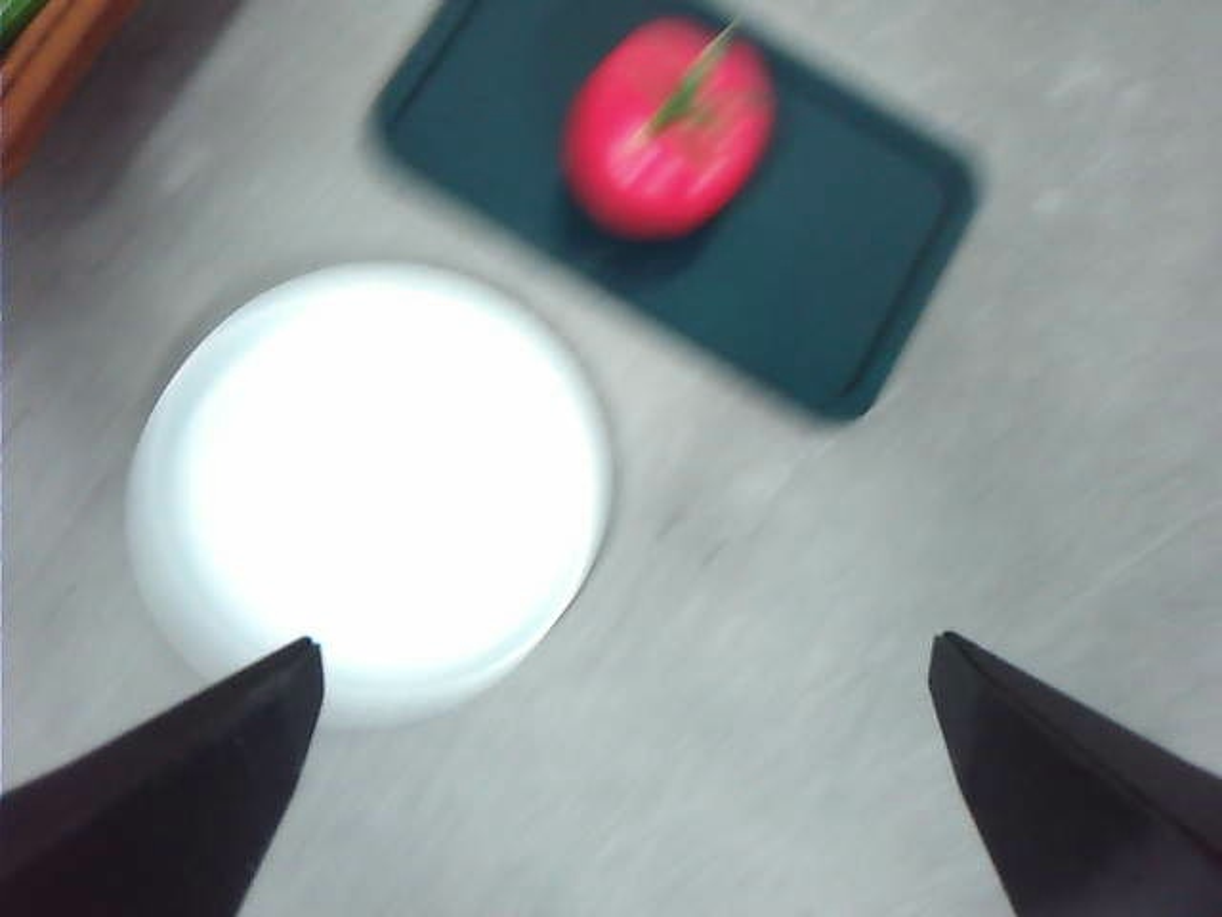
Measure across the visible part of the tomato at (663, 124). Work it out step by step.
Actual size ~ 7.5 cm
Edges: (601, 62), (734, 194)
Apparent size = sqrt((734 - 601)**2 + (194 - 62)**2) = 187 px
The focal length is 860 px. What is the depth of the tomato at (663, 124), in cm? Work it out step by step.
Distance from the camera = focal length * actual size / apparent size = 860 * 7.5 / 187 = 34.5 cm
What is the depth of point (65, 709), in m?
0.347
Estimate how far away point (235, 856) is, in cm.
10.1
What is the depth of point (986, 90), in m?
0.445
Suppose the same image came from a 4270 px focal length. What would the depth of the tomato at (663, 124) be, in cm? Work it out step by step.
Distance from the camera = focal length * actual size / apparent size = 4270 * 7.5 / 187 = 171.3 cm
